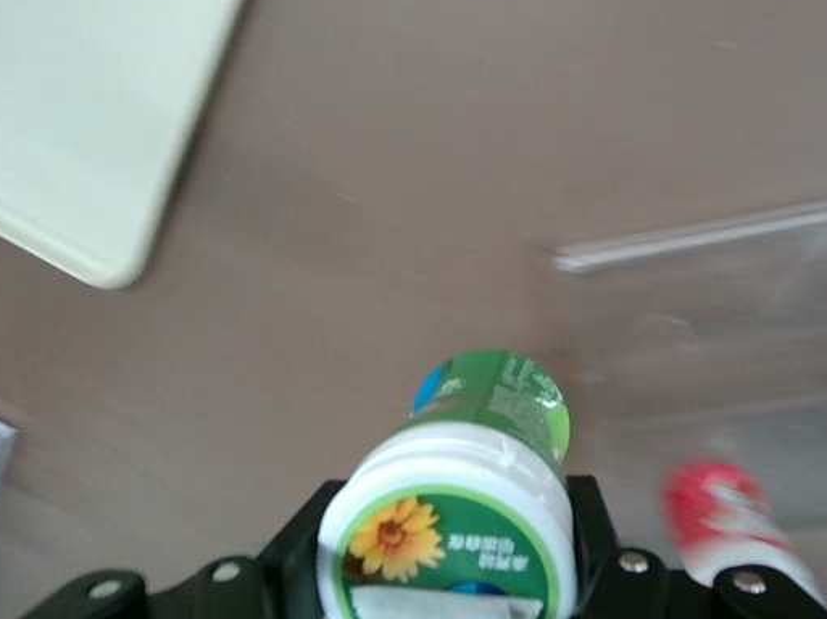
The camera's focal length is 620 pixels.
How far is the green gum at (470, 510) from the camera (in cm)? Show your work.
Physical size ≈ 4.9 cm
Endpoints: (326, 510), (571, 510)
Size in pixels = 571 - 326 = 245 px
Distance from the camera = focal length × physical size / size in pixels = 620 × 4.9 / 245 = 12.4 cm
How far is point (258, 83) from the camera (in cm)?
39.0
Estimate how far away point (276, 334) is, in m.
0.441
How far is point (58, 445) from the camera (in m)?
0.490
